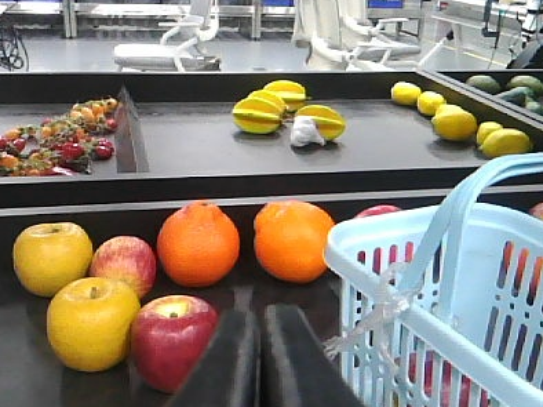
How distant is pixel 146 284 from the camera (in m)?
0.716

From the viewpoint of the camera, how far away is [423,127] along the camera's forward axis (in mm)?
1455

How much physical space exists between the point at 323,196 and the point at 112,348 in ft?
1.186

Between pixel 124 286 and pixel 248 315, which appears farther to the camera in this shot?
pixel 124 286

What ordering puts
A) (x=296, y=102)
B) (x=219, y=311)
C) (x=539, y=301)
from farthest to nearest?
(x=296, y=102), (x=219, y=311), (x=539, y=301)

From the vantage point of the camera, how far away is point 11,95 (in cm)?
147.8

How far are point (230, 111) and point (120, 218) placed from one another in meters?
0.772

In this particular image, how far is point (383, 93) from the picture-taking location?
168.7cm

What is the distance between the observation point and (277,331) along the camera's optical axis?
4.16 inches

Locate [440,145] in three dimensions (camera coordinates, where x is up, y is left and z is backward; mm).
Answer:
(113, -330, -1335)

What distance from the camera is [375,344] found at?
1.604 ft

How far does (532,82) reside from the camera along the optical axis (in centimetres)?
164.4

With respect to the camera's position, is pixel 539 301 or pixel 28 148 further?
pixel 28 148

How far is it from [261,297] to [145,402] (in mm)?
211

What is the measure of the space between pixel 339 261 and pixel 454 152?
86.0cm

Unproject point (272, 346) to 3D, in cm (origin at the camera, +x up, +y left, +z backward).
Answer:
(-2.1, 0.0, -10.0)

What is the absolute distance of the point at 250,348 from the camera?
0.325 feet

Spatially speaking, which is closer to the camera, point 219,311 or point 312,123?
point 219,311

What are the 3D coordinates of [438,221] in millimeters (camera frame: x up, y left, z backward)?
(-11, -101, -413)

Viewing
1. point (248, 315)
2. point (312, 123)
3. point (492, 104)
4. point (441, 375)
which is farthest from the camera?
point (492, 104)

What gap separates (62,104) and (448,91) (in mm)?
860

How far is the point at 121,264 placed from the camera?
0.702 m

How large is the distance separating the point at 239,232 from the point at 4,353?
0.301 m
